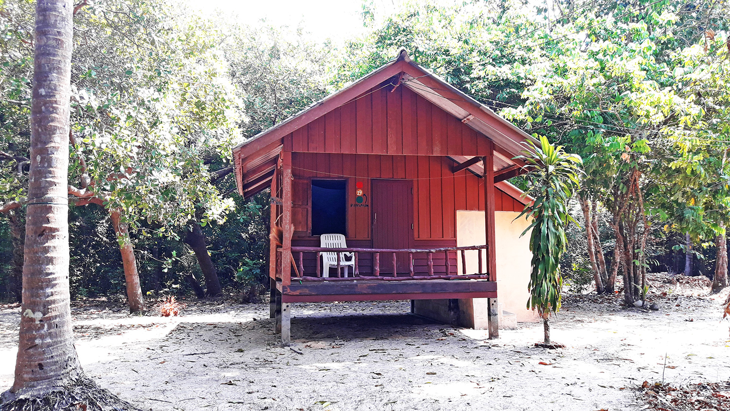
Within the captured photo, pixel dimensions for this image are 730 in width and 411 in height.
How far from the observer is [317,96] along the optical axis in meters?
18.0

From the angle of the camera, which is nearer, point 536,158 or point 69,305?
point 69,305

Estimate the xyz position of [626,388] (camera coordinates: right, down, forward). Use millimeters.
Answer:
(2962, 2075, 5672)

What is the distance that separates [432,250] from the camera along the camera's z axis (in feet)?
28.9

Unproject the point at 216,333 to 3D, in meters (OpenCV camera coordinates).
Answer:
(-3.06, 2.64, 10.30)

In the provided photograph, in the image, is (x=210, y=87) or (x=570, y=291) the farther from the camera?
(x=570, y=291)

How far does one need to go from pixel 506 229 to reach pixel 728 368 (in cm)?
521

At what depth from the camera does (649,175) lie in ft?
41.8

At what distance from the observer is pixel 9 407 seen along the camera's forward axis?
422 centimetres

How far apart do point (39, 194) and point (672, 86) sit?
10.3 meters

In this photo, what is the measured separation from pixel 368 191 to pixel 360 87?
305 cm

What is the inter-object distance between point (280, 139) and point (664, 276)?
62.1 feet

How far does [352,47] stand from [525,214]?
10.2 m

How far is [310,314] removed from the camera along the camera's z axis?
13.7 meters

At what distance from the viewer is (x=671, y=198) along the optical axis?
12.5m

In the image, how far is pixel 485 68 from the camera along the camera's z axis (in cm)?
1295

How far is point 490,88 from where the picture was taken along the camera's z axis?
14.6 m

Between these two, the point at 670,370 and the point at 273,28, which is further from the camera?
the point at 273,28

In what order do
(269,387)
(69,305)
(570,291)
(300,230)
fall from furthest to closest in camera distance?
(570,291)
(300,230)
(269,387)
(69,305)

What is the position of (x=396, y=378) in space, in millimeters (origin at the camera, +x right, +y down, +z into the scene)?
(406, 2196, 6375)

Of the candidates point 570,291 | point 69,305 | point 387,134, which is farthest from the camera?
point 570,291

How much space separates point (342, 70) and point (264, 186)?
5.07m

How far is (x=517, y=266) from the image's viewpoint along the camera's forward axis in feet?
37.0
